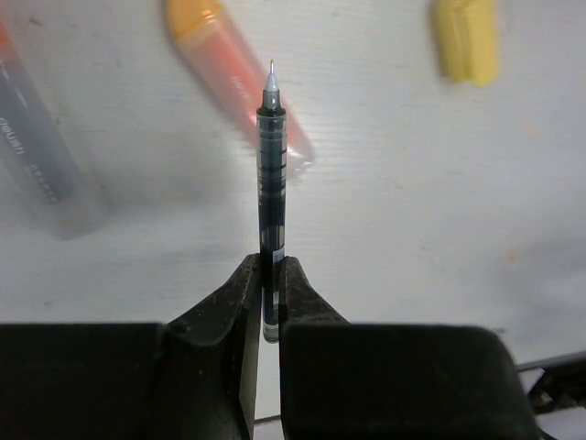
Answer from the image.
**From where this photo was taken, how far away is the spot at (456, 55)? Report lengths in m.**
0.178 m

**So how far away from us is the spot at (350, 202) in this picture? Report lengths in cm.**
21.8 cm

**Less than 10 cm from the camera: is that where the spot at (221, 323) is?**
Yep

